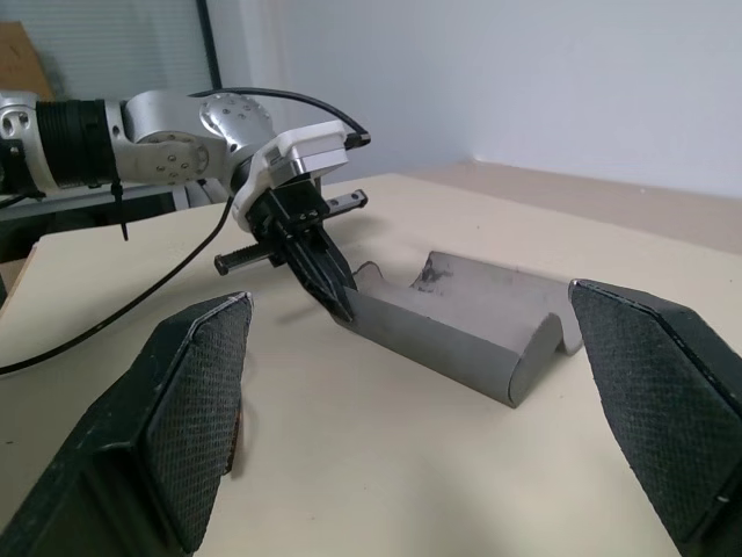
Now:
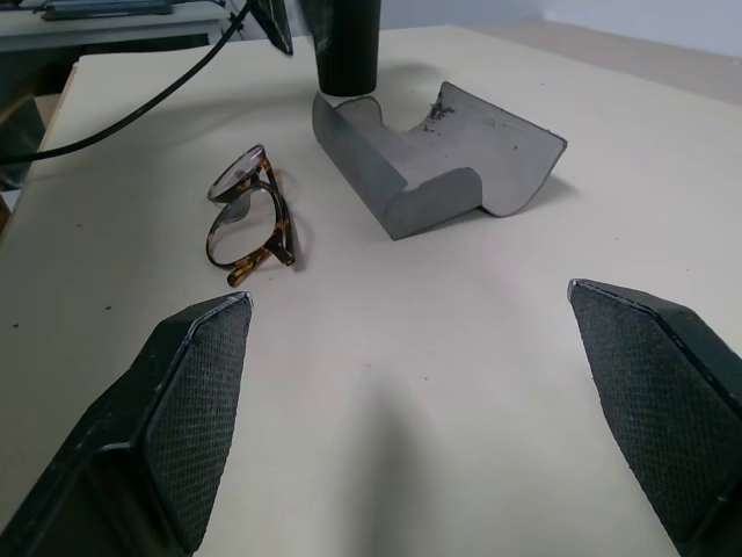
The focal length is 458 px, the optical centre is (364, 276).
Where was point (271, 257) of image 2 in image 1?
hidden
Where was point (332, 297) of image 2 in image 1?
[277, 512]
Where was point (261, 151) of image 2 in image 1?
hidden
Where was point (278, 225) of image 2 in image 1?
hidden
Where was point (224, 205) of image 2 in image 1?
hidden
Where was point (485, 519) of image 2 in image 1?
out of view
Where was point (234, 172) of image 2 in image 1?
hidden
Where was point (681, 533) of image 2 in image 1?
on the gripper
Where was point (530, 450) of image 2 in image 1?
out of view
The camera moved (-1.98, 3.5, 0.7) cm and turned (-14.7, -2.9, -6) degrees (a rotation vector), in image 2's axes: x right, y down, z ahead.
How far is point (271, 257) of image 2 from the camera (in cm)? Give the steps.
Match in image 1: hidden, so can't triangulate
Depth ≈ 23.3 cm
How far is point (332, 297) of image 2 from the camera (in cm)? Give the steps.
Match in image 1: (277, 512)
Lens distortion: small
Without the rotation = (277, 512) rotated by (14.7, 2.9, 6) degrees = (291, 369)
Parallax in y = 369 − 297 = 72 px
Pixels from centre = 369 − 276 = 93 px
Depth = (focal length × move down − pixels from centre × move ahead) / parallax = (458 × 3.5 − 93 × 0.7) / 72 = (1603 − 65.1) / 72 = 1537.9 / 72 = 21.4 cm
